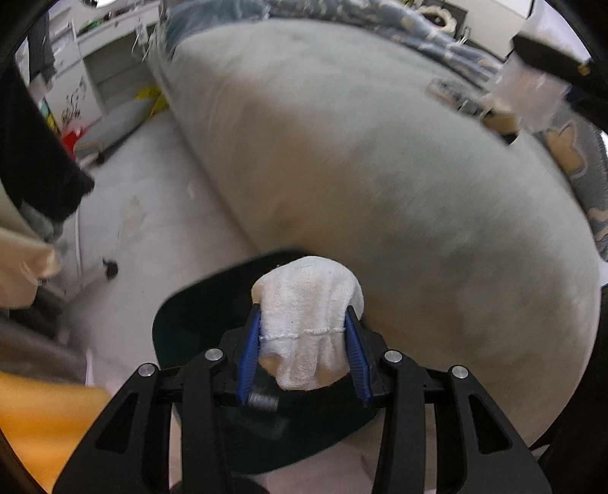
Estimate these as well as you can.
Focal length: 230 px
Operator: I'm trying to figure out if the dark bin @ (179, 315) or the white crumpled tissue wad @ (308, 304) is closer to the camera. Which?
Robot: The white crumpled tissue wad
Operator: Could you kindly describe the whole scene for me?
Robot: The view looks down into a bedroom, with a large bed in a pale grey cover taking up much of the frame and patterned bedding at its far end. In the foreground, a black gripper with blue pads holds a white cloth over a dark container on the light floor. White furniture with drawers stands at the upper left, and some dark fabric and a yellow item are along the left side.
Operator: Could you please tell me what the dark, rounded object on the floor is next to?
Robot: The large grey-covered bed.
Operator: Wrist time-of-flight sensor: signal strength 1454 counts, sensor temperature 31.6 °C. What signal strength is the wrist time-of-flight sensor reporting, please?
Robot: The signal strength reported is 1454 counts.
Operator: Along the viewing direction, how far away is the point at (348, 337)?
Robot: Approximately 10.2 centimeters
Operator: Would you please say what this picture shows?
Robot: A two-fingered gripper holds a crumpled white cloth above a dark, rounded container on the floor beside a bed.
